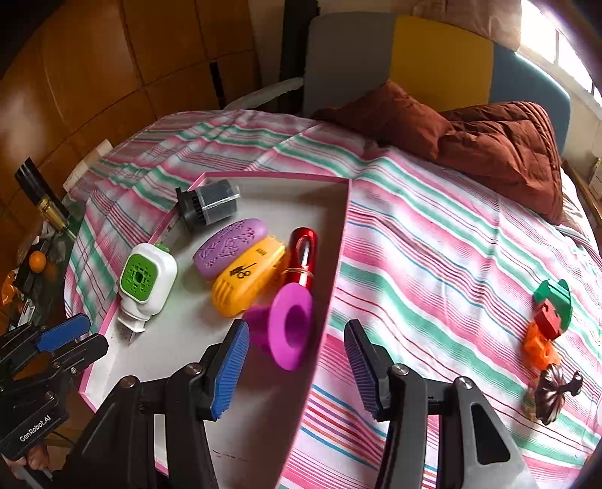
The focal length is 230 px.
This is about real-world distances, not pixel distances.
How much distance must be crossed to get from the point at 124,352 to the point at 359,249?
0.25m

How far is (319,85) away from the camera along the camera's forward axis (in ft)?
2.51

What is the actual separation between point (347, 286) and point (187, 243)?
0.17 m

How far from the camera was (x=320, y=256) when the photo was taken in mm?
206

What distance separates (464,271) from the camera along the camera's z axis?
0.19 metres

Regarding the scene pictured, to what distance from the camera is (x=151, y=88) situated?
64.0cm

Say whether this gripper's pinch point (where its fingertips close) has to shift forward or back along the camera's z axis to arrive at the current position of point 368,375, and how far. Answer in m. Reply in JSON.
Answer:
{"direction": "back", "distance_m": 0.052}

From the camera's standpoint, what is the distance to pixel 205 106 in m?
0.94

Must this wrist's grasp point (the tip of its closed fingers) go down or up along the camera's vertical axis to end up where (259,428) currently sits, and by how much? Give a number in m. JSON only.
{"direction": "down", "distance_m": 0.079}

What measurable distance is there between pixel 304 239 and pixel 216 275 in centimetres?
8.0

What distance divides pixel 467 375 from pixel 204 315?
0.763 ft

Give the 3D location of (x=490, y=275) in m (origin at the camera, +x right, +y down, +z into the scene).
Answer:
(0.211, 0.014, 0.185)

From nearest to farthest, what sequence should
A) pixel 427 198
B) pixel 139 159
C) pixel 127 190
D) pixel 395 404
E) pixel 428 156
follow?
pixel 395 404 < pixel 427 198 < pixel 428 156 < pixel 127 190 < pixel 139 159

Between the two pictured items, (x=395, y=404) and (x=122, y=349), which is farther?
(x=122, y=349)

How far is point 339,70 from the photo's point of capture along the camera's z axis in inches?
26.53

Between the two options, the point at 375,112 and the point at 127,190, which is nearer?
the point at 375,112

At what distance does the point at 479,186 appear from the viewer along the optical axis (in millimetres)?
266

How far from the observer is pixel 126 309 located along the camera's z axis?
15.8cm

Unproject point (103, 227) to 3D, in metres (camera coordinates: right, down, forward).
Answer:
(-0.317, -0.058, 0.279)

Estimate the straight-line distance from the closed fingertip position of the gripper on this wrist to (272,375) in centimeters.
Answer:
5.4

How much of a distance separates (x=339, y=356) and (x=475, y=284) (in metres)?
0.16

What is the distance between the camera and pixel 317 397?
0.14 meters

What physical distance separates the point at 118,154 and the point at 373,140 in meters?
0.75

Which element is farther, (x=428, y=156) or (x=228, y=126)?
(x=228, y=126)

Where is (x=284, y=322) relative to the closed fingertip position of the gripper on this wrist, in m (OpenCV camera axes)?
(-0.008, -0.001, 0.004)

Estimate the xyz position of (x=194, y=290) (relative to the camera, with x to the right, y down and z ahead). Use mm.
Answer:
(-94, 27, 200)

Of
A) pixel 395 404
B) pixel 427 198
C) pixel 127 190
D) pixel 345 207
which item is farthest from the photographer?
pixel 127 190
